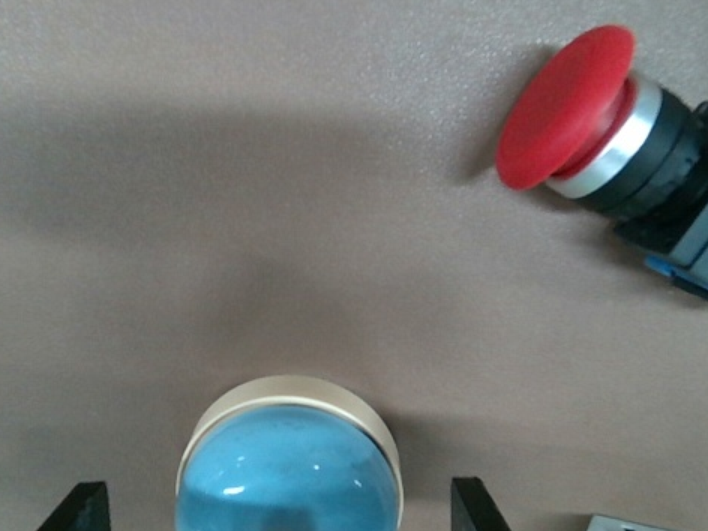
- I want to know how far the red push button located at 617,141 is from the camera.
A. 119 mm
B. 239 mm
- A
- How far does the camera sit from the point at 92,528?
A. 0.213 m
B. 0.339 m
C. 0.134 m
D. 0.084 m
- C
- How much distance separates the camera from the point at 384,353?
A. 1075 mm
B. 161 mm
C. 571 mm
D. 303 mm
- B
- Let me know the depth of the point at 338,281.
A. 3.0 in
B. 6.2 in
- B
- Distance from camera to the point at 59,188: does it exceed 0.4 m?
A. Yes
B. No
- B
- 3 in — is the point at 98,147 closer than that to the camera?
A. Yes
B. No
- B
